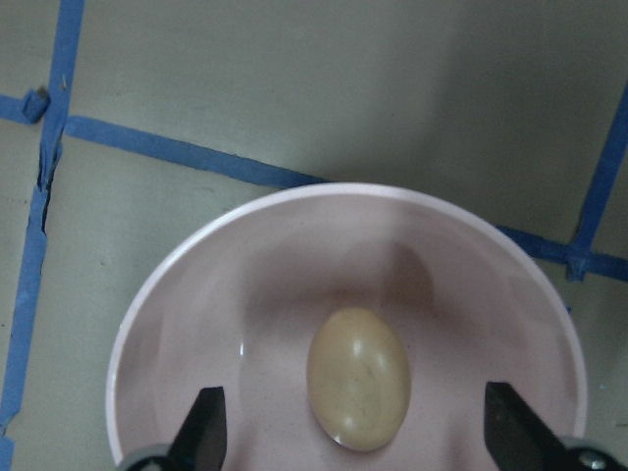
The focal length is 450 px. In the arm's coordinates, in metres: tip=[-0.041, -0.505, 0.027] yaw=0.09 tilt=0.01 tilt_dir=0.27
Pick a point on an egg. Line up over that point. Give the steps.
Egg: at (358, 379)
Going straight down, the gripper lands at: (348, 382)
Offset right in the image: about 0.004 m
Offset up in the image: about 0.002 m
Image right, in the arm's axes = (cos(yaw), sin(yaw)) = (cos(0.09), sin(0.09)) = (0.996, 0.090)
Image up, in the arm's axes = (-sin(yaw), cos(yaw)) = (-0.090, 0.996)
Move = offset right * image right + offset up * image up = 0.004 * (0.996, 0.090) + 0.002 * (-0.090, 0.996) = (0.004, 0.002) m
Goal = tip + move = (-0.041, -0.505) + (0.004, 0.002) = (-0.037, -0.503) m
Length of the move = sqrt(0.004^2 + 0.002^2) = 0.004 m
Lined up already (within 0.02 m)? 0.004 < 0.02, so yes
